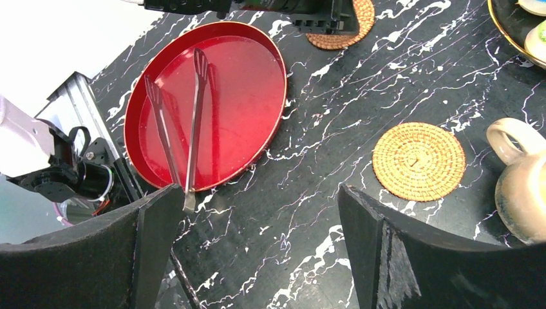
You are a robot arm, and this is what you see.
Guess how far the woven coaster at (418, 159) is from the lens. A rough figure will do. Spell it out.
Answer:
Thirty-three centimetres
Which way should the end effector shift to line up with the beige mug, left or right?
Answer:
Right
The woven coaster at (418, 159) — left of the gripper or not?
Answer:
Nope
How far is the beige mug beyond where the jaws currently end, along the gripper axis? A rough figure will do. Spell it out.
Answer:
Four centimetres
